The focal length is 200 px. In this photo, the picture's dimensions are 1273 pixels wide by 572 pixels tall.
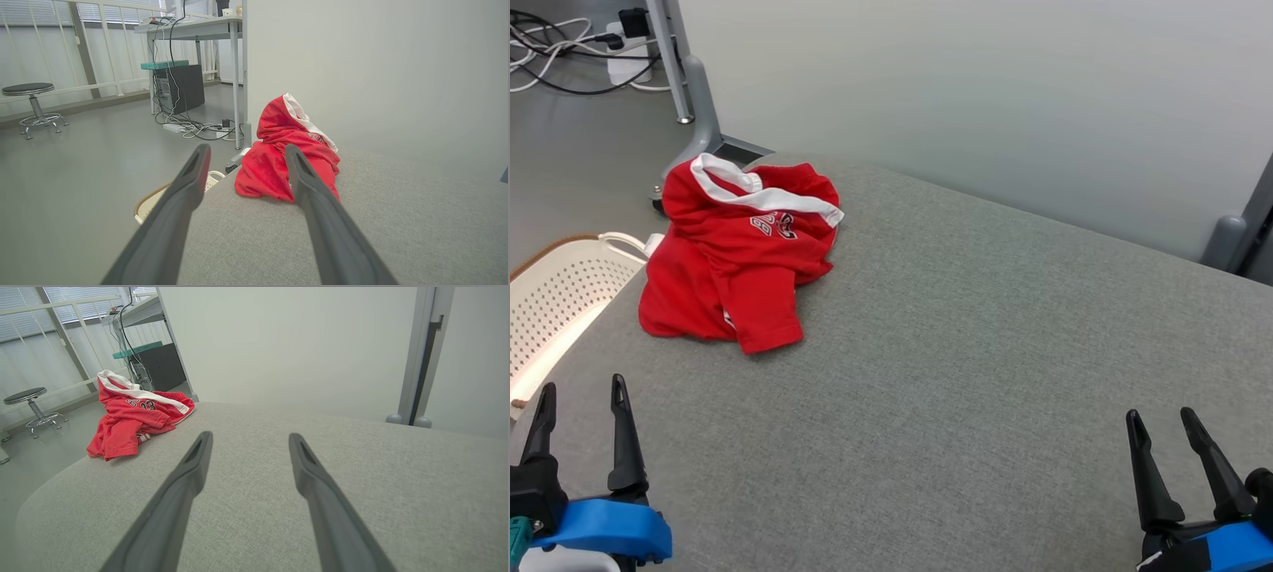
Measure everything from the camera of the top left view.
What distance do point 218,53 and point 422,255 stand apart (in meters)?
3.59

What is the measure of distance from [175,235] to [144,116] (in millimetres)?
2206

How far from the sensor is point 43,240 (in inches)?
28.39

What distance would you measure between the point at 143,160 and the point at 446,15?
151.3 centimetres

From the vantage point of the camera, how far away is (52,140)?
1.54 m

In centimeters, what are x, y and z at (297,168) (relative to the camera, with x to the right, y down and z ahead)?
(1.9, 1.4, 8.4)

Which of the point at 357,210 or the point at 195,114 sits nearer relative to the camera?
the point at 357,210

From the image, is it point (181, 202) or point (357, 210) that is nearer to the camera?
point (181, 202)

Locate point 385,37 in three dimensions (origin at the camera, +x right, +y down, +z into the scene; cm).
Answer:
(42.6, -32.5, 61.8)

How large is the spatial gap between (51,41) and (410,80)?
296.1 cm

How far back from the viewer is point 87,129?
1731 millimetres

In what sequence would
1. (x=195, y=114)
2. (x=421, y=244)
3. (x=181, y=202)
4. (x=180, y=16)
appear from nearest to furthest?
1. (x=181, y=202)
2. (x=421, y=244)
3. (x=180, y=16)
4. (x=195, y=114)

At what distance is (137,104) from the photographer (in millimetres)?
2378

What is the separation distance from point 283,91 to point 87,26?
8.024 ft

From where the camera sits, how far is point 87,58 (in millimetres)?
2093

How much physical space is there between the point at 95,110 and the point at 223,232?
2.70 metres

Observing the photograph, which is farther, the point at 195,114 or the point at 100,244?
the point at 195,114

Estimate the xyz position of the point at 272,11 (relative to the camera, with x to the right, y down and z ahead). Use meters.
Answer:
(0.077, -0.522, 0.796)

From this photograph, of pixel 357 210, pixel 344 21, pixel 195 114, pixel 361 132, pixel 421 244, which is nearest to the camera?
pixel 421 244

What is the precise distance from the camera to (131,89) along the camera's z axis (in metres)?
2.52

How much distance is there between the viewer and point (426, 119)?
622 millimetres

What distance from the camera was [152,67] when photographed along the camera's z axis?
63.26 inches

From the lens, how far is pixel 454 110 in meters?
0.57
